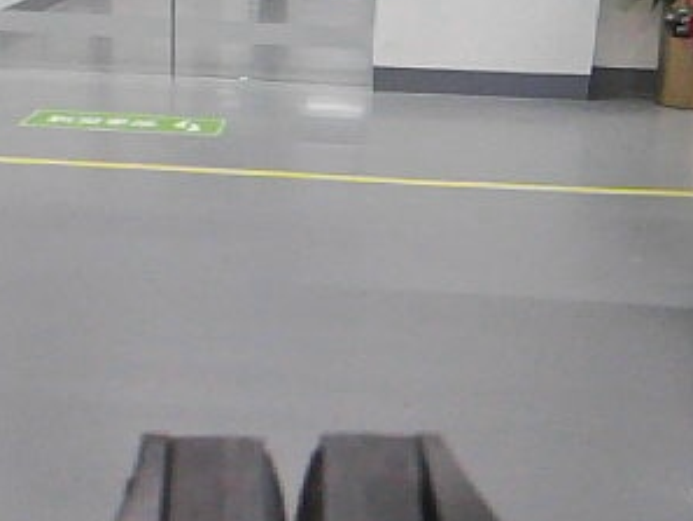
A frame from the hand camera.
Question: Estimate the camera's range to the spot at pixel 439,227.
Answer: about 10.7 ft

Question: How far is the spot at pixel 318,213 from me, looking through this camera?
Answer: about 11.0 ft

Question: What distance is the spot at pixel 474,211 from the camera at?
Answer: about 11.2 ft

